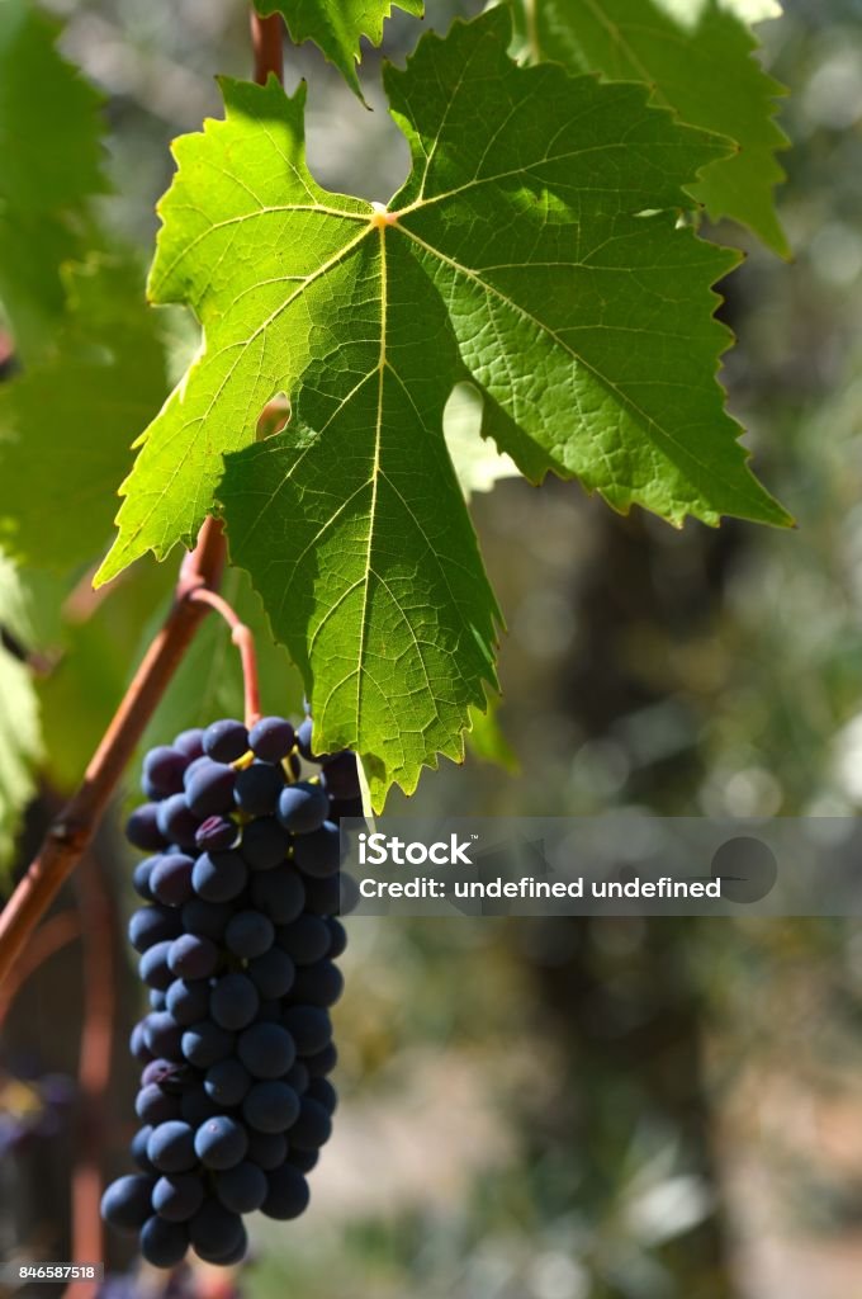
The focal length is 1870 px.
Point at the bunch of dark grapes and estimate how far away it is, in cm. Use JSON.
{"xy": [231, 982], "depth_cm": 49.7}
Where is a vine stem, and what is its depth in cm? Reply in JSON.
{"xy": [241, 645], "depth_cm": 50.9}
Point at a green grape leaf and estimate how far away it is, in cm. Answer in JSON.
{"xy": [389, 354], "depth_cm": 47.1}
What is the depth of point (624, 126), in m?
0.445
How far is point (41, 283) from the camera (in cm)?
65.0
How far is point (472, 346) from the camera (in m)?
0.471
